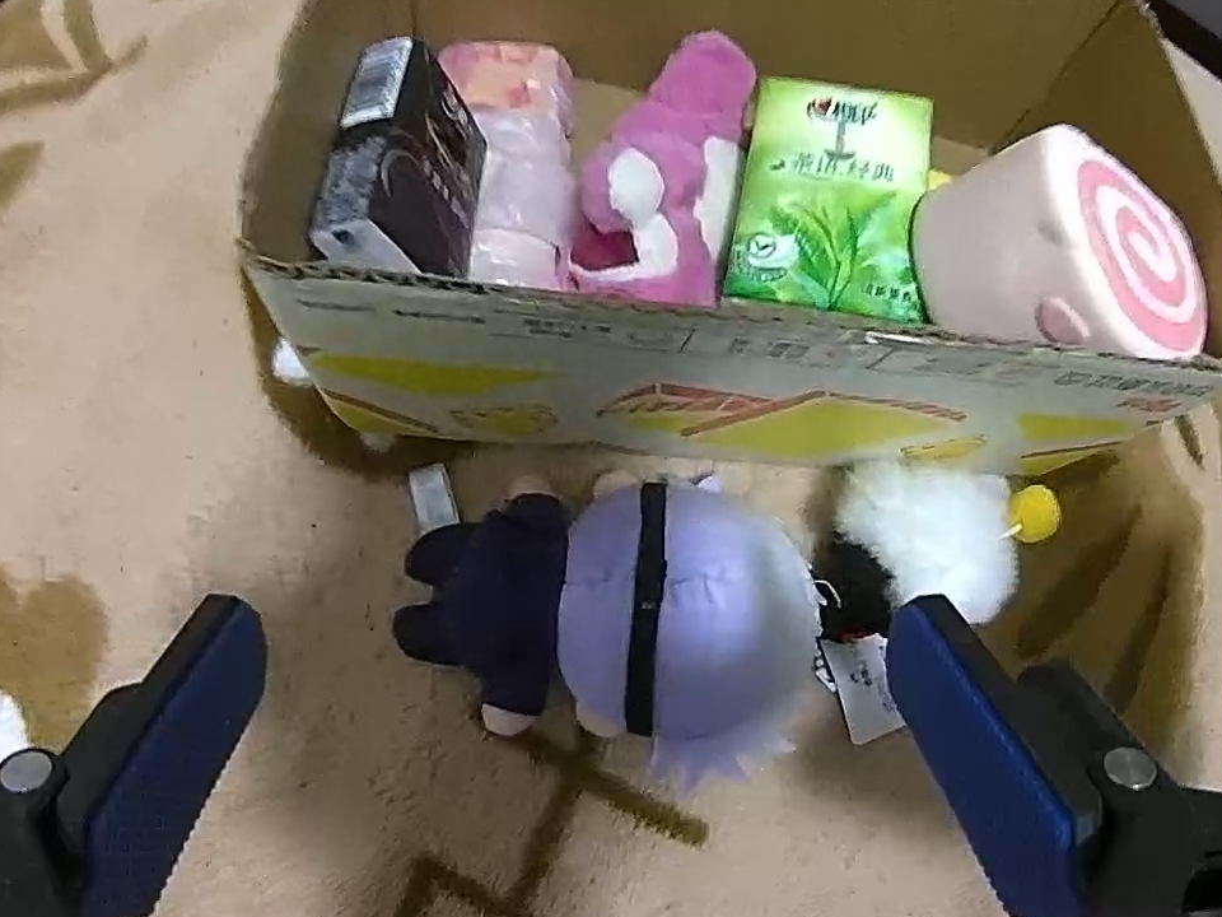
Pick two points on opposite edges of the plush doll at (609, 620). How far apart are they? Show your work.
Physical size ≈ 6.3 cm
Edges: (580, 721), (651, 483)
Size in the image = √((651 − 580)² + (721 − 483)²) = 248 px
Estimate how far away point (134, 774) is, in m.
0.067
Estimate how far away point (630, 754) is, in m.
0.203
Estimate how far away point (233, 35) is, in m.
0.281
